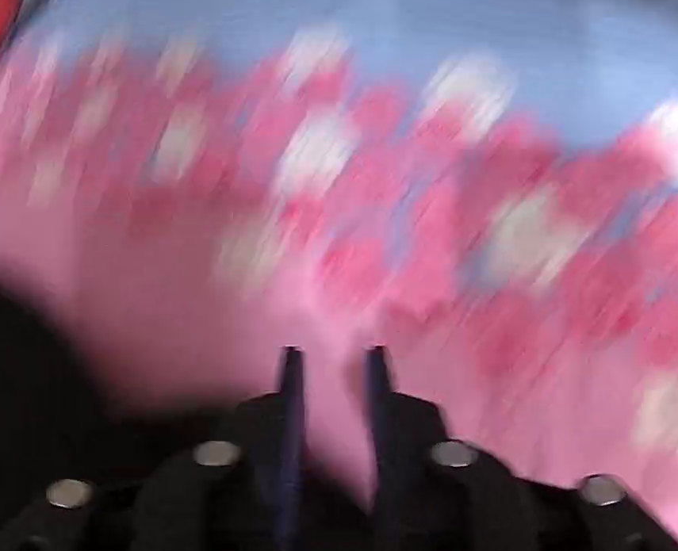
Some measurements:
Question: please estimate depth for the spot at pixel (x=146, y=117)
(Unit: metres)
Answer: 0.281 metres

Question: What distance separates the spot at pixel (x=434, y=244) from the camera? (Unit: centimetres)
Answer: 18.9 centimetres

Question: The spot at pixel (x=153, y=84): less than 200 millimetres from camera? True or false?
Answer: false

